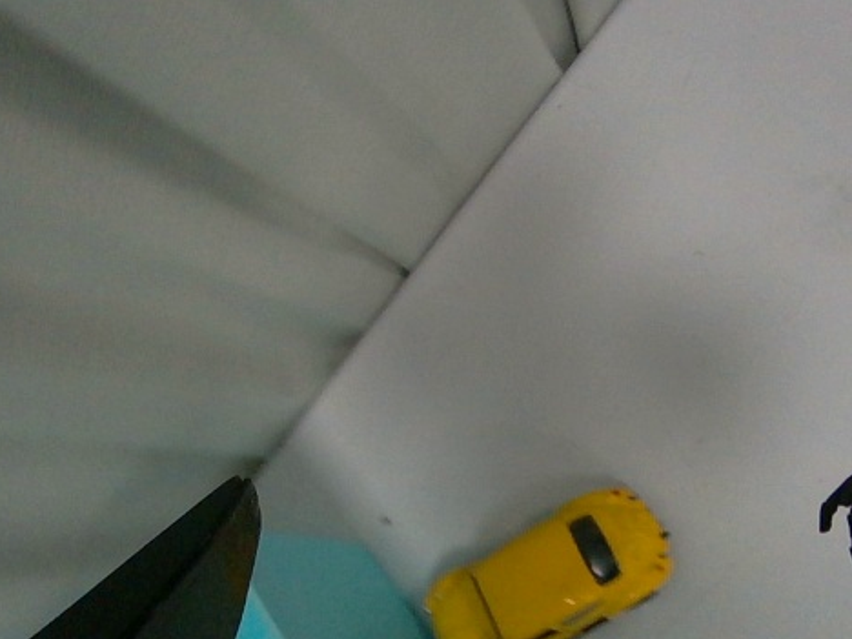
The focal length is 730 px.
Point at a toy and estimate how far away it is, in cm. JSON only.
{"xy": [552, 588], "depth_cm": 26.8}
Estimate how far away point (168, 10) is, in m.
0.189
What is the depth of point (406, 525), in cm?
35.0
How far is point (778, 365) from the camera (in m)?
0.295
